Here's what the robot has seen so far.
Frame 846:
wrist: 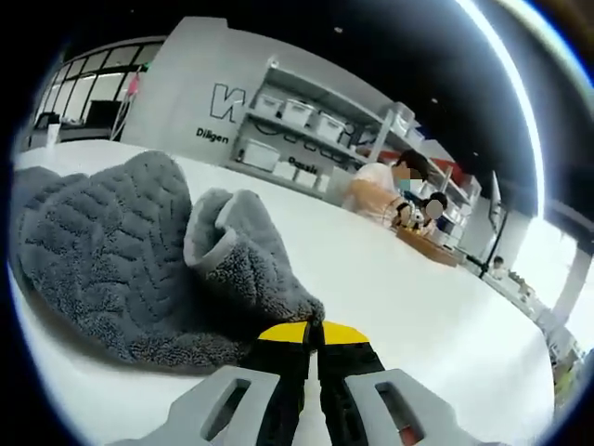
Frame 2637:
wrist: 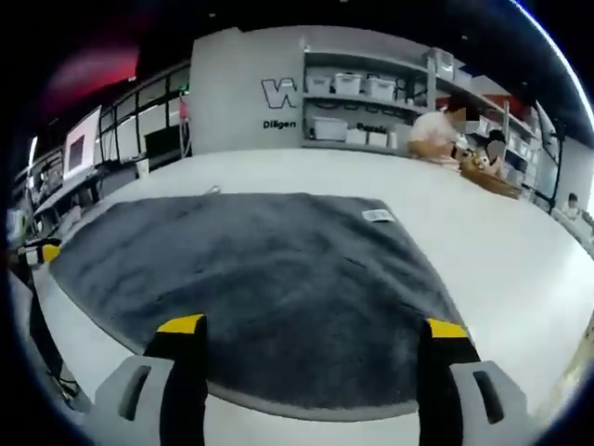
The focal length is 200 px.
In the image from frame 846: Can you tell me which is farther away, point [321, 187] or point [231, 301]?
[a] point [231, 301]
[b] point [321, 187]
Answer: b
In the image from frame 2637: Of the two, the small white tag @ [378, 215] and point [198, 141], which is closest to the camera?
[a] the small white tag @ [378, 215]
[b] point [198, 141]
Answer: a
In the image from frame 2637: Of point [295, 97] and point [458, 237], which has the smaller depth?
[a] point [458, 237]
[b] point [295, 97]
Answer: a
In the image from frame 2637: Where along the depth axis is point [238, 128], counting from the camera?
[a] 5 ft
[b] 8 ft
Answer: b
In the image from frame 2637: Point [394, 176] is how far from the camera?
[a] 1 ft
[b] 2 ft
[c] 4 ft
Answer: b
